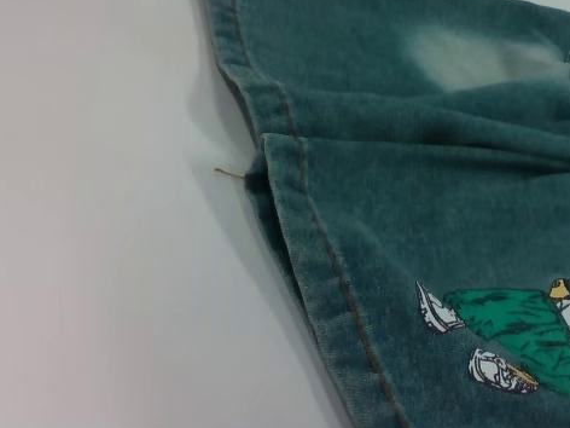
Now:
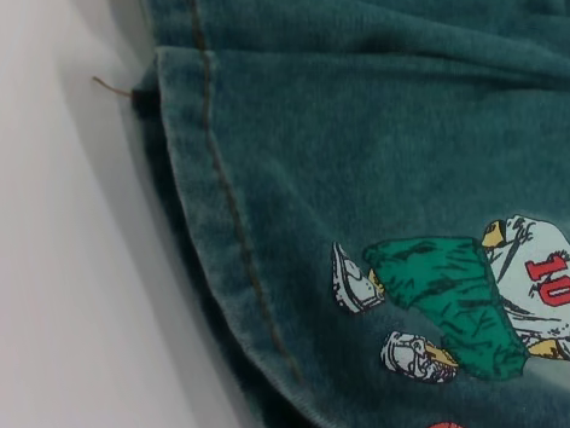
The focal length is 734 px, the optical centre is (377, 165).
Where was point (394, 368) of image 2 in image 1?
[482, 379]
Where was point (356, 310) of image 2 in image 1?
[443, 329]
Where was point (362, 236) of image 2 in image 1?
[442, 284]
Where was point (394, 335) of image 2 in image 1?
[478, 351]
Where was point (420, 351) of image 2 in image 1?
[503, 366]
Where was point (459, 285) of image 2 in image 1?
[535, 328]
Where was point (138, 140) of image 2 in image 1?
[251, 211]
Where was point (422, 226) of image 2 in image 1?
[493, 279]
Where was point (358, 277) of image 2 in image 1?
[440, 306]
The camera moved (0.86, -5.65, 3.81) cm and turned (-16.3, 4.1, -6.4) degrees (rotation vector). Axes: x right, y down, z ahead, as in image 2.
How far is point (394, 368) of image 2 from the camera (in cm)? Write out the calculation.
Same point in image 1: (482, 379)
Lens distortion: small
With the camera's turn undone = (482, 379) rotated by (16.3, -4.1, 6.4) degrees = (413, 171)
Disparity in y = 171 - 368 = -197 px
Pixels from centre = 171 - 165 = 6 px
Depth = (focal length × move down - pixels from centre × move ahead) / disparity = (734 × (-5.65) - 6 × 3.81) / (-197) = (-4147.1 - 22.86) / (-197) = -4169.96 / (-197) = 21.2 cm
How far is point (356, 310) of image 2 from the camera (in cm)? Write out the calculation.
Same point in image 1: (443, 329)
Lens distortion: small
With the camera's turn undone = (443, 329) rotated by (16.3, -4.1, 6.4) degrees = (383, 121)
Disparity in y = 121 - 310 = -189 px
Pixels from centre = 121 - 165 = -44 px
Depth = (focal length × move down - pixels from centre × move ahead) / disparity = (734 × (-5.65) - (-44) × 3.81) / (-189) = (-4147.1 - (-167.64)) / (-189) = -3979.46 / (-189) = 21.1 cm
